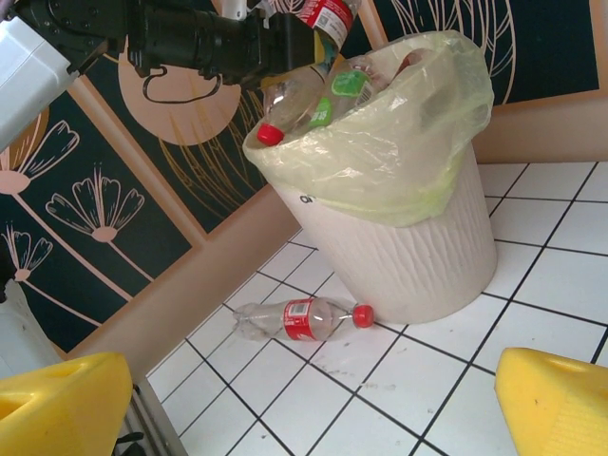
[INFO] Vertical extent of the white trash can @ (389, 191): 298 millimeters
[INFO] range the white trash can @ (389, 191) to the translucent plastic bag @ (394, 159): 33 millimeters
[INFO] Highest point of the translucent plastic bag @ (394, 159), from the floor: 299 millimeters
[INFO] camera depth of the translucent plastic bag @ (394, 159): 333 millimeters
